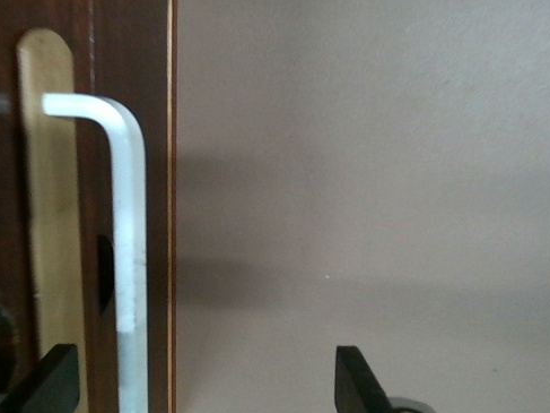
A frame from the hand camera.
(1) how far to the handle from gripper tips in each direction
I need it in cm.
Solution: left by 2.9 / up by 9.1 / back by 1.2
